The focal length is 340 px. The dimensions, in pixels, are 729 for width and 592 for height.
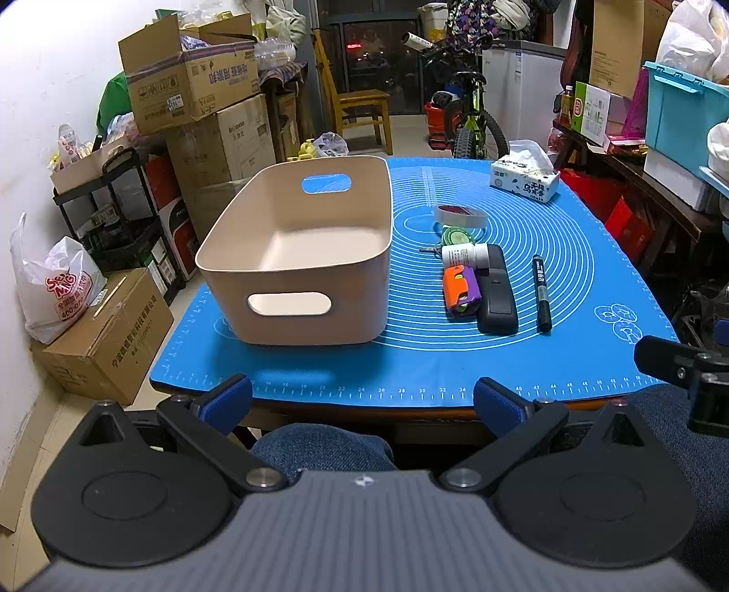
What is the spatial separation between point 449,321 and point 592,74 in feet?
4.26

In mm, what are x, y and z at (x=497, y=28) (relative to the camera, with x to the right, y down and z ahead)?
(838, -1735, 1545)

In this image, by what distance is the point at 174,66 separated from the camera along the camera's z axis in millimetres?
705

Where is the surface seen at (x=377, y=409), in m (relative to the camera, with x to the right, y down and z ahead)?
(0.010, 0.105, 0.311)

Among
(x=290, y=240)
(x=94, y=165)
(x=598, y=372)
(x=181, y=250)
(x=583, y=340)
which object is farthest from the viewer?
(x=181, y=250)

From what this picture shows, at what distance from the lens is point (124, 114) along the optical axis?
931mm

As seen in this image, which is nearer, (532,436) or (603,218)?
(532,436)

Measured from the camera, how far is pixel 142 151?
93.5 centimetres

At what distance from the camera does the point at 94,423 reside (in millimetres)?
66

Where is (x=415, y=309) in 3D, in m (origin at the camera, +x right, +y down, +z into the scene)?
(0.059, 0.014, 0.405)

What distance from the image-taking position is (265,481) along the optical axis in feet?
0.18

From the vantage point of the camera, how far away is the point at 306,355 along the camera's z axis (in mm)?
364

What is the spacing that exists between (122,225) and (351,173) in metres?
0.90

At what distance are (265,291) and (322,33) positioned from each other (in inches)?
108.93

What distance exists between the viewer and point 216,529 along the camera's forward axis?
0.04 meters

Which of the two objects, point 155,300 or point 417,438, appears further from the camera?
point 155,300

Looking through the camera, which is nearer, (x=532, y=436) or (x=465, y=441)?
(x=532, y=436)

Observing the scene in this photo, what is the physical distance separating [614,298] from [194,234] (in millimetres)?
1416

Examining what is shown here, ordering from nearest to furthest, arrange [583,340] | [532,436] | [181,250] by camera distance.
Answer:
[532,436], [583,340], [181,250]

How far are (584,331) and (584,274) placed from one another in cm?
12.6

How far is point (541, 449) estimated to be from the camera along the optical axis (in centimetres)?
7.0

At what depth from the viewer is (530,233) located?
521mm

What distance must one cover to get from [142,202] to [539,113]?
179.6 cm
